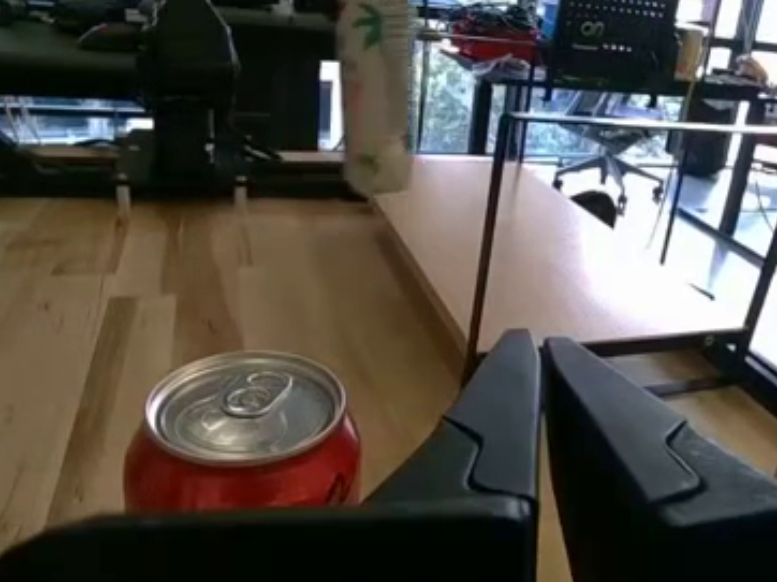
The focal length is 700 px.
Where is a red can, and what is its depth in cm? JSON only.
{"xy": [245, 434], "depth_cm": 18.3}
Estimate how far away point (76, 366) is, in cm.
40.9
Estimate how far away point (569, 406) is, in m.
0.08
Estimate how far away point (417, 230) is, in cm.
56.5
